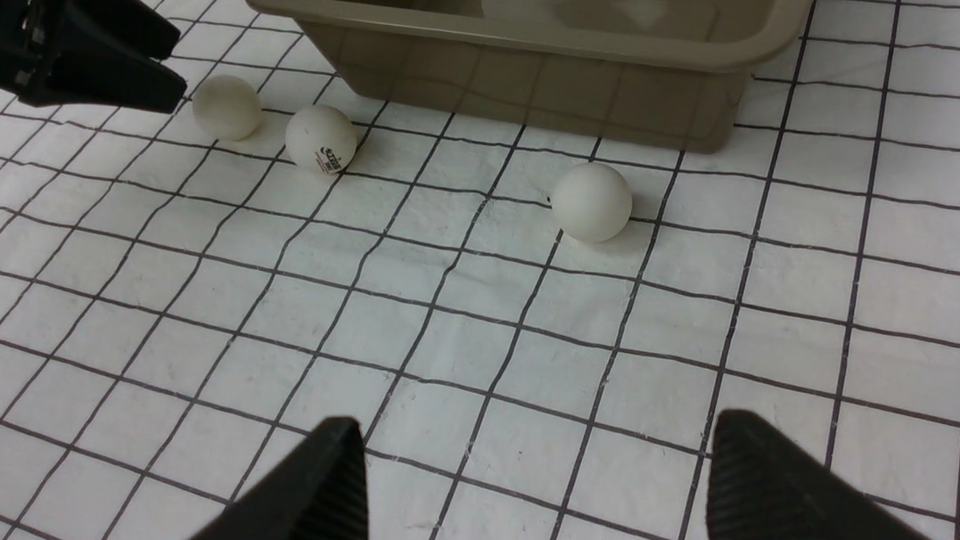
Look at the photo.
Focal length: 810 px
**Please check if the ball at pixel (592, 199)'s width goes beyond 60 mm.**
nope

